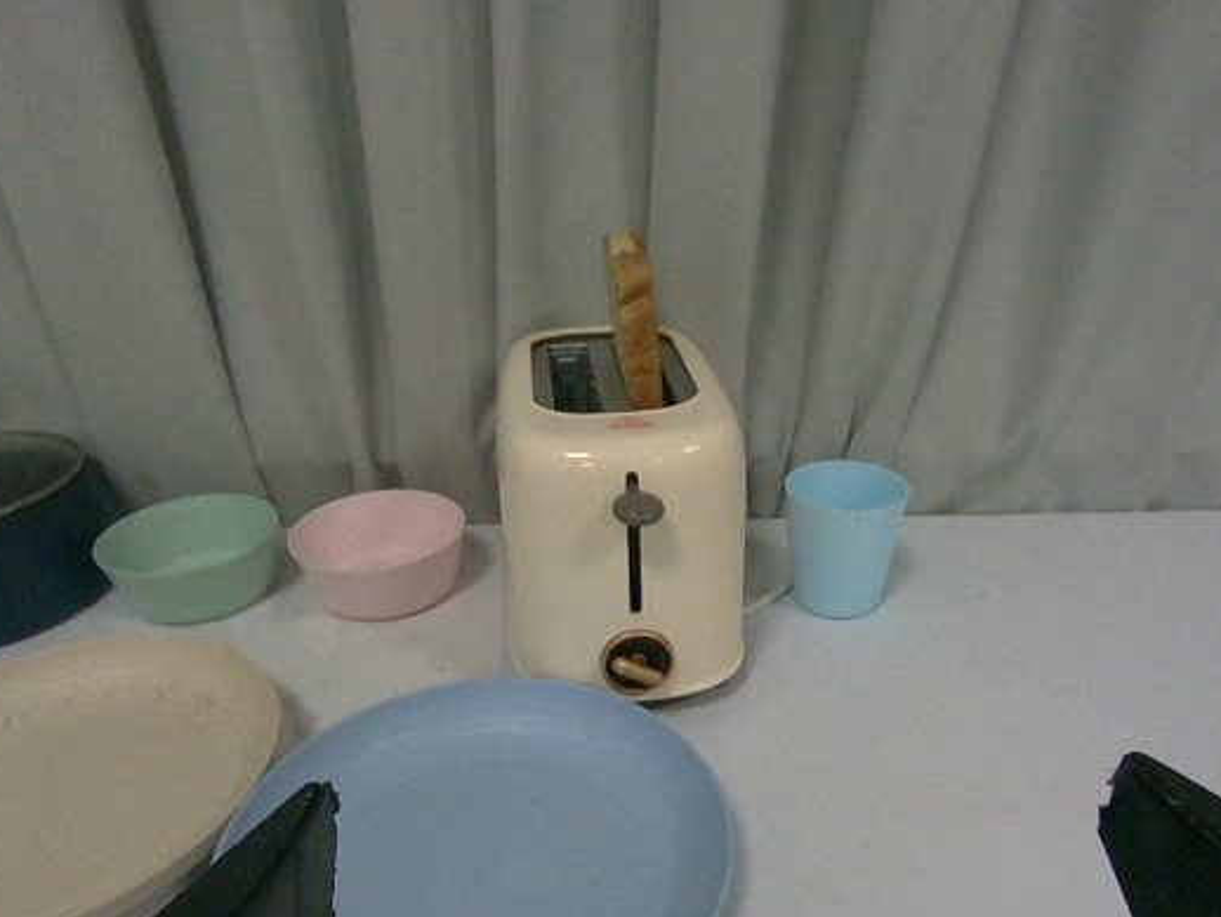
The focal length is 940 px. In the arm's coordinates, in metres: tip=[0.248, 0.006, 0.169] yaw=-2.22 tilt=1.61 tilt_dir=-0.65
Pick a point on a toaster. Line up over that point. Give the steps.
Toaster: at (623, 500)
Spot straight below the gripper: below the image
Error right in the image: about -0.005 m
Error up in the image: about 0.339 m
Image right, in the arm's axes = (cos(yaw), sin(yaw)) = (cos(-2.22), sin(-2.22)) = (-0.605, -0.797)
Image up, in the arm's axes = (-sin(yaw), cos(yaw)) = (0.797, -0.605)
Move = error right * image right + error up * image up = -0.005 * (-0.605, -0.797) + 0.339 * (0.797, -0.605) = (0.273, -0.201) m
Target = tip + move = (0.248, 0.006) + (0.273, -0.201) = (0.521, -0.195) m
Length of the move = sqrt(0.273^2 + (-0.201)^2) = 0.339 m
Lined up before moving (within 0.02 m)? 0.339 >= 0.02, so no
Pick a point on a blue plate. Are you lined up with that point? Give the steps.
Blue plate: at (536, 835)
Spot straight below the gripper: below the image
Error right in the image: about -0.050 m
Error up in the image: about 0.256 m
Image right, in the arm's axes = (cos(yaw), sin(yaw)) = (cos(-2.22), sin(-2.22)) = (-0.605, -0.797)
Image up, in the arm's axes = (-sin(yaw), cos(yaw)) = (0.797, -0.605)
Move = error right * image right + error up * image up = -0.050 * (-0.605, -0.797) + 0.256 * (0.797, -0.605) = (0.234, -0.115) m
Target = tip + move = (0.248, 0.006) + (0.234, -0.115) = (0.482, -0.109) m
Length of the move = sqrt(0.234^2 + (-0.115)^2) = 0.261 m
Lined up (within 0.02 m)? 0.261 >= 0.02, so no
